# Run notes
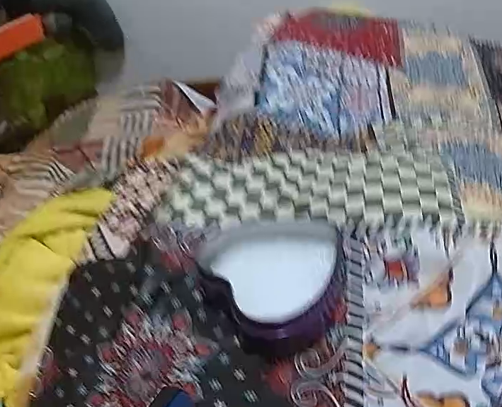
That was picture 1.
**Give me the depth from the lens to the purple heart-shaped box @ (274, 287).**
26.2 centimeters

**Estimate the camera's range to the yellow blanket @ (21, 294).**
39.5 centimeters

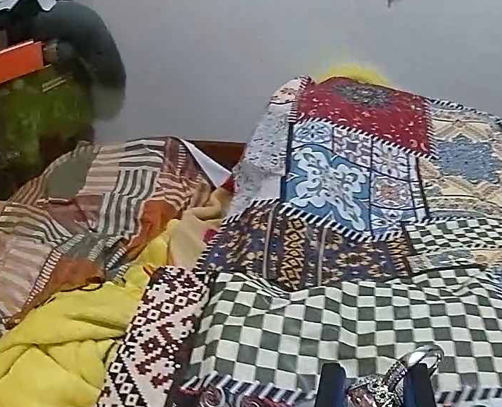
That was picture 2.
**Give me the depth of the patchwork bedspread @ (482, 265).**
40.0 centimeters

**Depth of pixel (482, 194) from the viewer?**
59.5 centimeters

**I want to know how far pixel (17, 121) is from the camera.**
125.8 centimeters

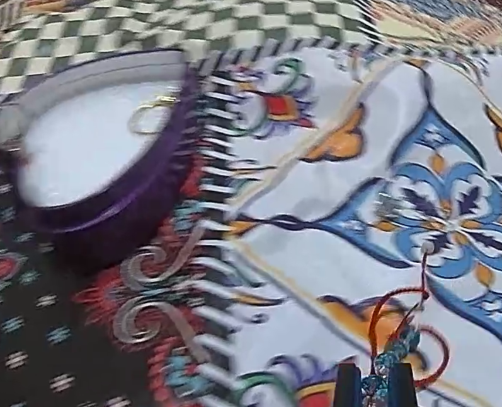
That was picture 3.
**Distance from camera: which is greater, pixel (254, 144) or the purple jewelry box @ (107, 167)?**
pixel (254, 144)

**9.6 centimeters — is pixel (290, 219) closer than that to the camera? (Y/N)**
N

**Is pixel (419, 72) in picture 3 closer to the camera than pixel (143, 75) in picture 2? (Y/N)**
Y

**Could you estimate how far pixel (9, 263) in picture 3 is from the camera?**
16.5 centimeters

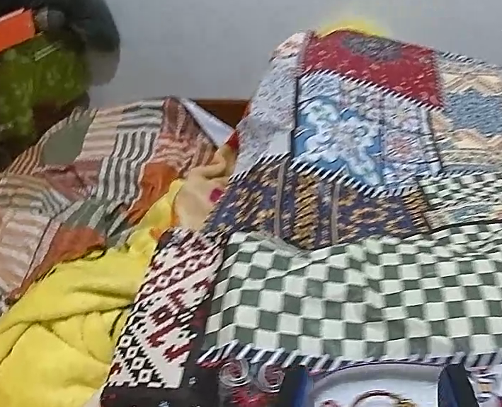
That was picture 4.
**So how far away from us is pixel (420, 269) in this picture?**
31.2 centimeters

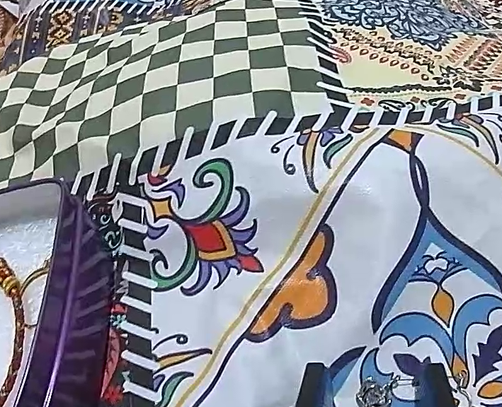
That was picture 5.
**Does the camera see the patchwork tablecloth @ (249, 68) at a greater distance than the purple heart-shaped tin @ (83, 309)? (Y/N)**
Y

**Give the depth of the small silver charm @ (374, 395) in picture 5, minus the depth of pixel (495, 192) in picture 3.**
-6.6 centimeters

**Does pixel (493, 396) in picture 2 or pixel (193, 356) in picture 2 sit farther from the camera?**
pixel (193, 356) in picture 2

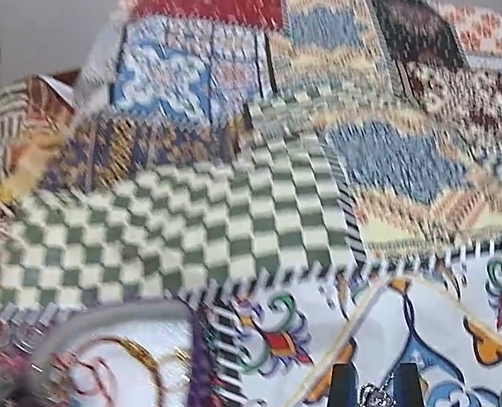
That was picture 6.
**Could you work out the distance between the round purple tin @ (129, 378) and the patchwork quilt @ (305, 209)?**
14.5 centimeters

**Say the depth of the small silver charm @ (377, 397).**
19.4 centimeters

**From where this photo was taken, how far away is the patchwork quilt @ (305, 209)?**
27.0 centimeters

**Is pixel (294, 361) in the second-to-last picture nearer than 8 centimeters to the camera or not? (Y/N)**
N

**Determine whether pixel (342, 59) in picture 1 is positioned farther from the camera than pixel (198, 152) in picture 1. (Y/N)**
Y

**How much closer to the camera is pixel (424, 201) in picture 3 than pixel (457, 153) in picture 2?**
49.8 centimeters

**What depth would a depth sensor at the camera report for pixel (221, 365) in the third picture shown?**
12.7 centimeters

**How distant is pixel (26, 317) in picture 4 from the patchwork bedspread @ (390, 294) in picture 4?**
31.4 centimeters

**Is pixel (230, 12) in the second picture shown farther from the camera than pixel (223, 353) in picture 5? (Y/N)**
Y

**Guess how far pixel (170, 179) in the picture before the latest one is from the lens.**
15.4 centimeters

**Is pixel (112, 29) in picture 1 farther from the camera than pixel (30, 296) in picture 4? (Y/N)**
Y

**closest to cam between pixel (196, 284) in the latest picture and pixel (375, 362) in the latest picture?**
pixel (375, 362) in the latest picture

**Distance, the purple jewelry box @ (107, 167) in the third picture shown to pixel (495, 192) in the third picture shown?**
16.7 centimeters

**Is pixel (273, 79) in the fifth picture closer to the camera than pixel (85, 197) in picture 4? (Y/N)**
Y

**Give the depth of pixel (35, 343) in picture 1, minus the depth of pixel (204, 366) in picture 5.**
20.2 centimeters

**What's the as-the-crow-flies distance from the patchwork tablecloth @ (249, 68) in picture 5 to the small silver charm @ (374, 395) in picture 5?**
12.9 centimeters

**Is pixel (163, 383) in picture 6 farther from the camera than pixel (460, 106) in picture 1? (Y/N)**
N

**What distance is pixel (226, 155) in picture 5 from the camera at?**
14.8 centimeters

